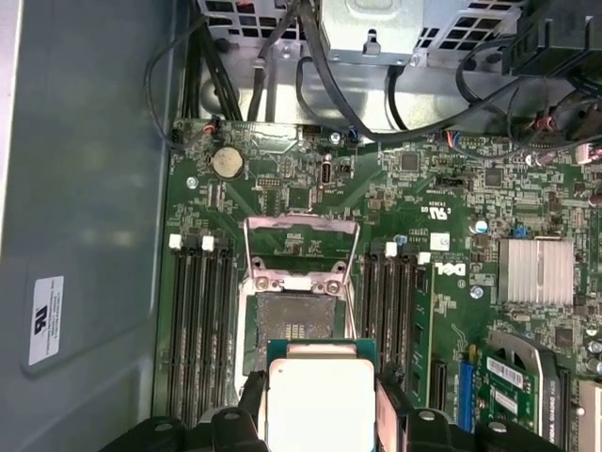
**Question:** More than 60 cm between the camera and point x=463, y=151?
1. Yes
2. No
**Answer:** 2

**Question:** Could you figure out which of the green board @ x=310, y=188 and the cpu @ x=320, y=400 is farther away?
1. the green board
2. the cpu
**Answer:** 1

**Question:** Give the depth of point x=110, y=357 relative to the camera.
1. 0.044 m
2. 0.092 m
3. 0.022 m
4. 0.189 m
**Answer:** 4

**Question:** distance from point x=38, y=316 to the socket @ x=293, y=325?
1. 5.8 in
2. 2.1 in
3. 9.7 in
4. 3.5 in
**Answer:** 1

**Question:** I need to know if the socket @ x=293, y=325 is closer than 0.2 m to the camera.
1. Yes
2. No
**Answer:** 2

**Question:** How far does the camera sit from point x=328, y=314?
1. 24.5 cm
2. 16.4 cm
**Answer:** 1

